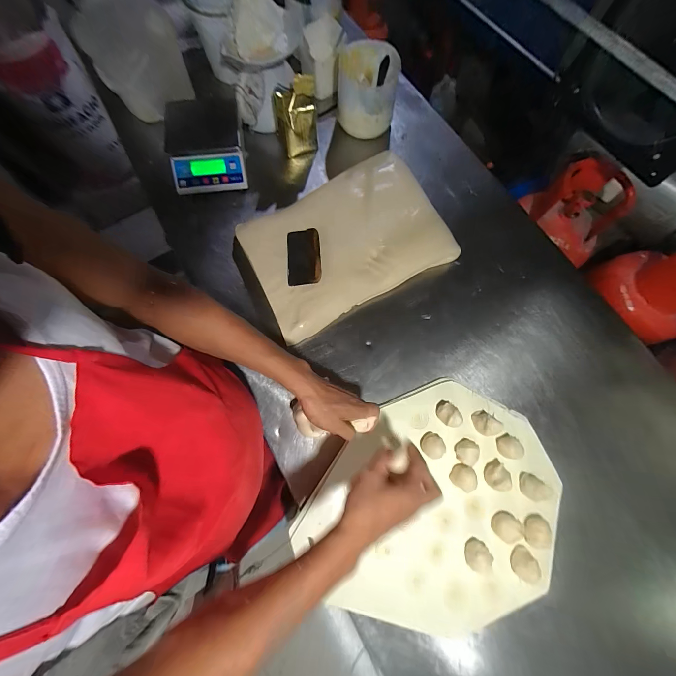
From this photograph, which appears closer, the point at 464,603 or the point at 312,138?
the point at 464,603

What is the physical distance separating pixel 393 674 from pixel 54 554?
61.4 cm

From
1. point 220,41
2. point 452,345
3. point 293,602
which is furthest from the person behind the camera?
point 220,41

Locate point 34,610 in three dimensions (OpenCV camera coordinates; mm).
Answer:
(-180, 162, 173)

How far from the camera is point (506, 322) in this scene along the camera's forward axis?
694mm

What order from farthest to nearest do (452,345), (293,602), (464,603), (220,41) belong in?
(220,41) → (452,345) → (464,603) → (293,602)

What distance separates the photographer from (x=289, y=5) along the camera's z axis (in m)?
0.857

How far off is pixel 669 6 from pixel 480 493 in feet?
3.703

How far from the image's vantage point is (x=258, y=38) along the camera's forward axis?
71.3cm

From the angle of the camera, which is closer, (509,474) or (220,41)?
(509,474)

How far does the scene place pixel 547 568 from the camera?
519 mm

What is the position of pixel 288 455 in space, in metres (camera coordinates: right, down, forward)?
(-0.103, 0.242, 0.600)

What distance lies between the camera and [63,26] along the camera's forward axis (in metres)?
1.390

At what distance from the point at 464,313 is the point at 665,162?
560 mm

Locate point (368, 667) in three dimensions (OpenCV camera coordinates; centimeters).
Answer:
(11.8, 126.3, 111.7)

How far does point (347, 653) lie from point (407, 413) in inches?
48.12

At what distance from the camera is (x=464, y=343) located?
680 millimetres

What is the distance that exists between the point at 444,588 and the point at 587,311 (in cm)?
67.4

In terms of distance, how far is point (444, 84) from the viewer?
5.626 feet

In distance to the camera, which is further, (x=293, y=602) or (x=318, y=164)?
(x=318, y=164)

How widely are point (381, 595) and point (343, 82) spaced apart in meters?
1.160

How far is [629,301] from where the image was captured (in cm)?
93.2

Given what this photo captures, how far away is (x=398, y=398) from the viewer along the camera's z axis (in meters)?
0.622
